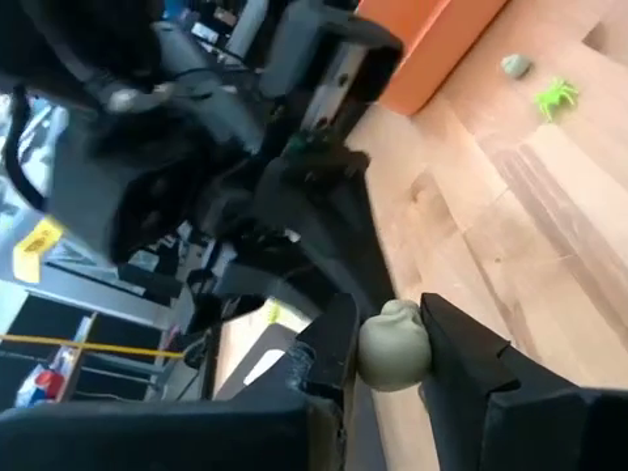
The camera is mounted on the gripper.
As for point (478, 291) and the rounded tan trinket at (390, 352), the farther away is point (478, 291).
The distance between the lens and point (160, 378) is 461.7 cm.
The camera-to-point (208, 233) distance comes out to 19.3 cm.
